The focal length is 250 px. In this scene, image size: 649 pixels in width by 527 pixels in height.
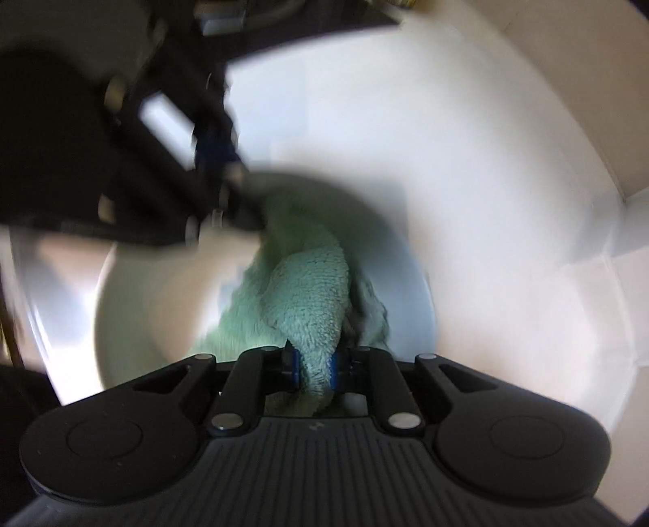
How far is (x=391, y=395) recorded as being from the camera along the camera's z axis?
6.6cm

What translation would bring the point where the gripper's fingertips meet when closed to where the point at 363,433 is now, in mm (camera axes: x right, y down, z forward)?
(9, 4, -78)

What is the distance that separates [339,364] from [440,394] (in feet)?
0.137

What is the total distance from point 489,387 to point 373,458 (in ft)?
0.162

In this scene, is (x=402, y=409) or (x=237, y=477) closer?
(x=237, y=477)

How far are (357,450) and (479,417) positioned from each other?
34mm

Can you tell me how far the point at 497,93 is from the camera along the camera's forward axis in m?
0.195

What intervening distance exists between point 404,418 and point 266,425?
3.5 cm

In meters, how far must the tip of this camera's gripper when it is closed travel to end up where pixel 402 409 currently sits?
0.073

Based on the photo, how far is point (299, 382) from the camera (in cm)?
9.7

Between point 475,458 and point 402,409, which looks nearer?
point 475,458

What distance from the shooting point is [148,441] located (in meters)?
0.039

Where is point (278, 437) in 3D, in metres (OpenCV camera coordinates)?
(-0.010, 0.041, 0.050)

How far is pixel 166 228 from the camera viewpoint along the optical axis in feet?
0.365

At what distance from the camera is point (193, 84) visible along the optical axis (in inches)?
4.10

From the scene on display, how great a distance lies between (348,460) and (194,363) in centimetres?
6.5

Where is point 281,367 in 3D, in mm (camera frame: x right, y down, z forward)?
(-16, 41, 97)

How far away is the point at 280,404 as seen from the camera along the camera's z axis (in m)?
0.100

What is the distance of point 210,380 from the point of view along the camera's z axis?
0.080 meters

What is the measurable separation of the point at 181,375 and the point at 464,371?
0.330 ft

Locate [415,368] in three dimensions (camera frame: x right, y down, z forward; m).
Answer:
(0.037, 0.040, 0.088)

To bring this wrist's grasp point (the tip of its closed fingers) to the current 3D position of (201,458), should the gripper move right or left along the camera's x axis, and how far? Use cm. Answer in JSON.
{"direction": "left", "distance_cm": 2.7}

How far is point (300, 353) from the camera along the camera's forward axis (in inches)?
4.02
